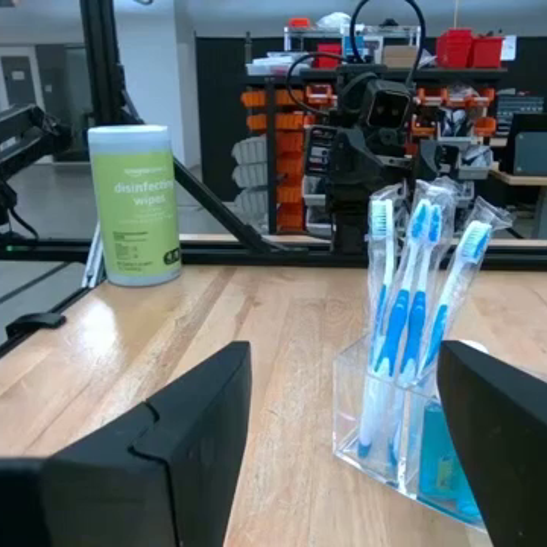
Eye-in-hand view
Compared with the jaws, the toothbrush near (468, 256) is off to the right.
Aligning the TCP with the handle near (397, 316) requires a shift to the right.
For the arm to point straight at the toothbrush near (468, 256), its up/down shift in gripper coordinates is 52 millimeters down.
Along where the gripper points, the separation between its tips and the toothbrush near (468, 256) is 229 millimeters.
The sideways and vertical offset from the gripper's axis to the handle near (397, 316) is 58 millimeters right and 90 millimeters down.
